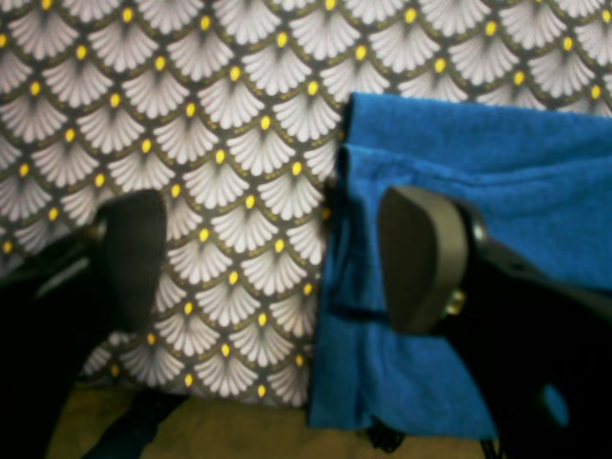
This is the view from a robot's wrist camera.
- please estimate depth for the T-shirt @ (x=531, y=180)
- It's 0.176 metres away.
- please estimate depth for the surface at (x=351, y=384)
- It's 0.177 metres away.
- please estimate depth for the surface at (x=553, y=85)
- It's 0.181 metres away.
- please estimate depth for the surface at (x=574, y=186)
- It's 0.176 metres away.
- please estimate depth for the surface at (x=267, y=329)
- It's 0.182 metres away.
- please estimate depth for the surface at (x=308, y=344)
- It's 0.184 metres away.
